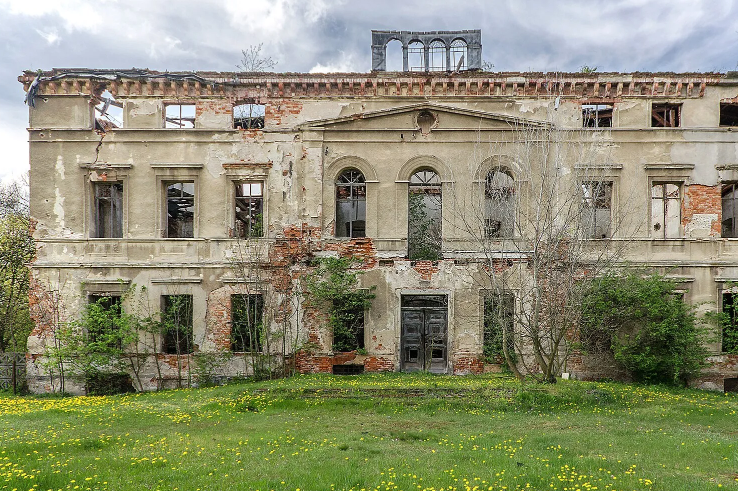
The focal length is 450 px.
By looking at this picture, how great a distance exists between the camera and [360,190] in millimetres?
15819

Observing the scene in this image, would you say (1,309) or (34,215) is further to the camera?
(1,309)

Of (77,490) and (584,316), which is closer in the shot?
(77,490)

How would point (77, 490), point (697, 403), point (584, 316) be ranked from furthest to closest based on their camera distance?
point (584, 316), point (697, 403), point (77, 490)

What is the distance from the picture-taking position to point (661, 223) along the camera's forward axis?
46.3 feet

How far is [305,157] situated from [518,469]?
40.6 ft

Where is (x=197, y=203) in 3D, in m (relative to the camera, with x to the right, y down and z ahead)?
(-5.70, -1.43, 16.13)

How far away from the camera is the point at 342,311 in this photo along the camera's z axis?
1519cm

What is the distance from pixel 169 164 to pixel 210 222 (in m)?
2.43

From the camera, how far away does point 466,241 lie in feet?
48.4

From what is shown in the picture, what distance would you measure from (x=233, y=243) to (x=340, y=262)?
3.77m

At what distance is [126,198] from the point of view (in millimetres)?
16408

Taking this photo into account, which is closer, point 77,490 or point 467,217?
point 77,490

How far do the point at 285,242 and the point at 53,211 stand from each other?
792 centimetres

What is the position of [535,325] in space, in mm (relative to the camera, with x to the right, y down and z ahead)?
(4238, 2024, 10947)

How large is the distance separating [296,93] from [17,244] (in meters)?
14.1

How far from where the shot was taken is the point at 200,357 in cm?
1546

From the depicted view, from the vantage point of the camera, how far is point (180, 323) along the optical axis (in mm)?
16035

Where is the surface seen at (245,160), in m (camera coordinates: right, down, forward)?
(-4.11, -2.92, 16.09)

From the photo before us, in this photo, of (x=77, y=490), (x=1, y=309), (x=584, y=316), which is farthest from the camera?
(x=1, y=309)

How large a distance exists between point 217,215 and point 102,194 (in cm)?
425

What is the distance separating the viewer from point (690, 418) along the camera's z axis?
9077 mm

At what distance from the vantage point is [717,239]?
44.6ft
